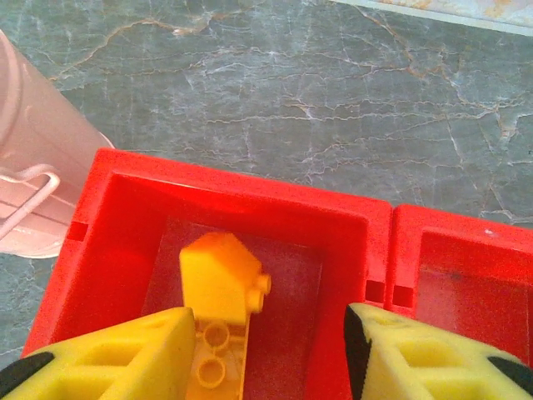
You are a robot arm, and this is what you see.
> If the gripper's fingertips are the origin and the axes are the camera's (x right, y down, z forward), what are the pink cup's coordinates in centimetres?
-9.0, -5.9, 4.2
